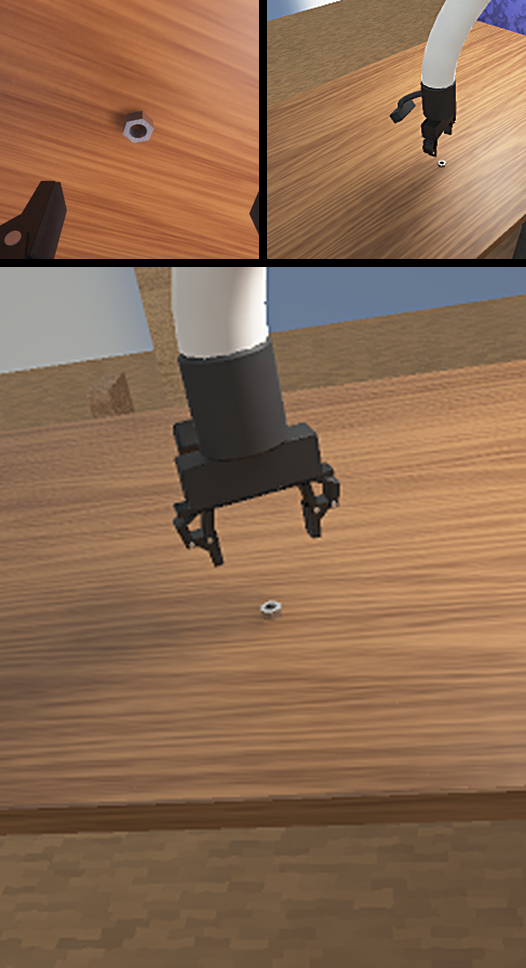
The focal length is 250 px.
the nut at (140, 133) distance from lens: 152 mm
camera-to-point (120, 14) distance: 115 mm
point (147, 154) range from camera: 168 mm
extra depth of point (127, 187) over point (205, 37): 68 mm
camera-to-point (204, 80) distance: 134 mm
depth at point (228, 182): 183 mm
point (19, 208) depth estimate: 208 mm
